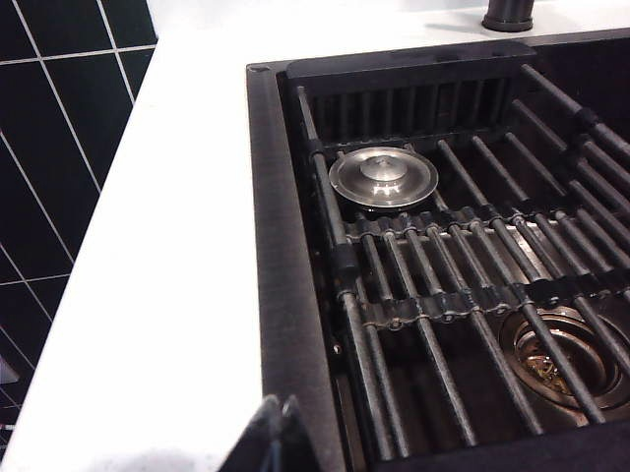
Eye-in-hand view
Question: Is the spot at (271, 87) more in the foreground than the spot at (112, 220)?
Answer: nope

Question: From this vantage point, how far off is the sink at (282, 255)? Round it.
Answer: roughly 8 in

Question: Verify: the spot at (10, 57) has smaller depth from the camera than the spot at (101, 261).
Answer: nope

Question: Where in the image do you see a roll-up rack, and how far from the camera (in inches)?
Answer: (463, 295), 11 in

